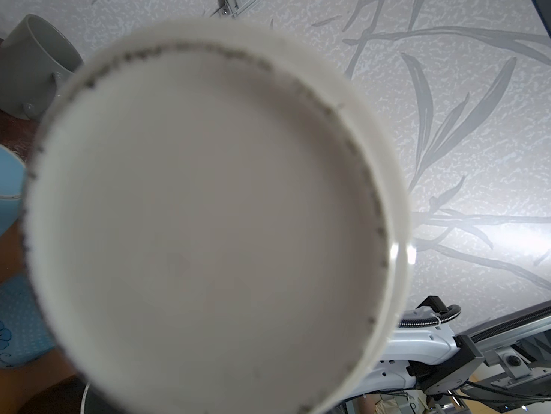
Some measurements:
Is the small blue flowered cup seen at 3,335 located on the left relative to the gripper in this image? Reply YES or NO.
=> YES
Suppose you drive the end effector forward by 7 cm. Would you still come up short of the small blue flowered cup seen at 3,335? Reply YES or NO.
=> YES
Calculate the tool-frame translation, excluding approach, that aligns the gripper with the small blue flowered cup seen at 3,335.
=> left by 21.1 cm; down by 9.1 cm
